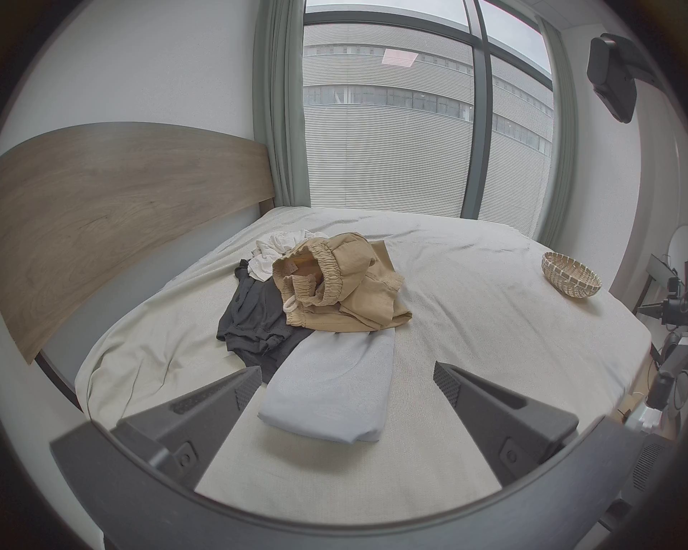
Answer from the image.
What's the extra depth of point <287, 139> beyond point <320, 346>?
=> Something like 794 mm.
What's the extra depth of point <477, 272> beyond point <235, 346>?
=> Something like 276 mm.
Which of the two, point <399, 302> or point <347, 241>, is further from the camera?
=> It's point <399, 302>.
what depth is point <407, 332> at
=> It's roughly 329 mm from the lens.
